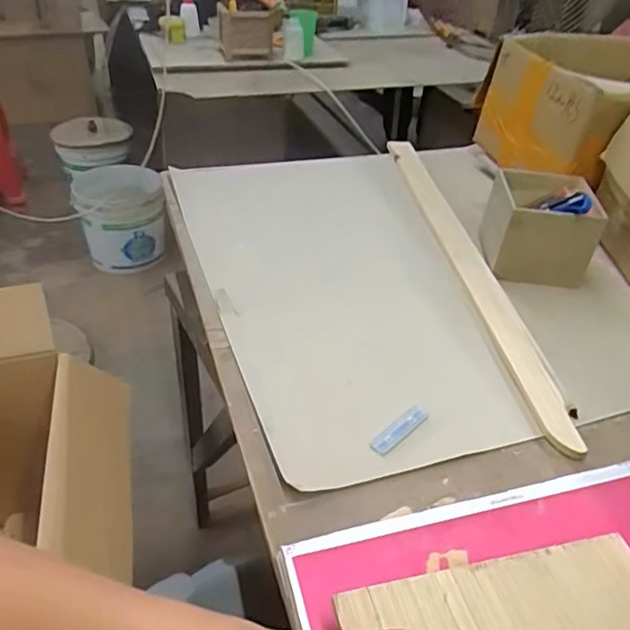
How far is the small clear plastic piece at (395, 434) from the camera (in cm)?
57.9
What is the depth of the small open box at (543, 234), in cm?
81.3
